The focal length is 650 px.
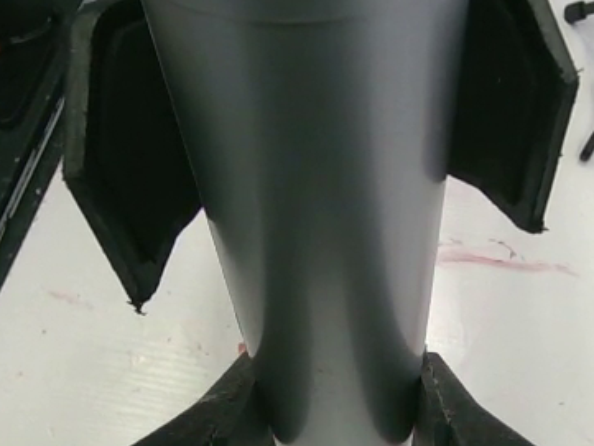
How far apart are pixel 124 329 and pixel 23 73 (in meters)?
0.229

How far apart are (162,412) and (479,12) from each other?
1.109ft

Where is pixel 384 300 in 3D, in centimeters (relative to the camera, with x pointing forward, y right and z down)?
(9.7, 1.3, 1.2)

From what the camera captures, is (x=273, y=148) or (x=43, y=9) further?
(x=43, y=9)

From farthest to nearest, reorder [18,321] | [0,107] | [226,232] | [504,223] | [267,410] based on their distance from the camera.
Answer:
[0,107] → [504,223] → [18,321] → [267,410] → [226,232]

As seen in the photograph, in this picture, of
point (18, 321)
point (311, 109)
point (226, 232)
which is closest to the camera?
point (311, 109)

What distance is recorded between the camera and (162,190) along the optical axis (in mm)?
92

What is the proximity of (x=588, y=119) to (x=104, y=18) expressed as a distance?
0.484 metres

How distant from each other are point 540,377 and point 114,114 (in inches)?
14.02

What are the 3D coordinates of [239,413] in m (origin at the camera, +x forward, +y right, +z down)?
(0.106, -0.009, 0.032)

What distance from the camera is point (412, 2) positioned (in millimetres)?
65

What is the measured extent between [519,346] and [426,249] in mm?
323

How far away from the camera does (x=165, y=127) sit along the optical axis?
9.4 cm

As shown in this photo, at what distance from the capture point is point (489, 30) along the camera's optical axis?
0.261 ft

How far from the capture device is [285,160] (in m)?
0.077

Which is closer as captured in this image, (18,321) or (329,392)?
(329,392)

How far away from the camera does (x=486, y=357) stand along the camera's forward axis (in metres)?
0.386

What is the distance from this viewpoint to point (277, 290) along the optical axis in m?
0.095

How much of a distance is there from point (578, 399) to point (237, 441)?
12.97 inches

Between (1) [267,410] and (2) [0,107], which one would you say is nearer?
(1) [267,410]

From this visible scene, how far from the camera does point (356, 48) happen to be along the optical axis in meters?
0.065

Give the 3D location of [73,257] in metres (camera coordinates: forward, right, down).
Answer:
(0.432, -0.142, 0.023)

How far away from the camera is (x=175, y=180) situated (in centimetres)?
9.5
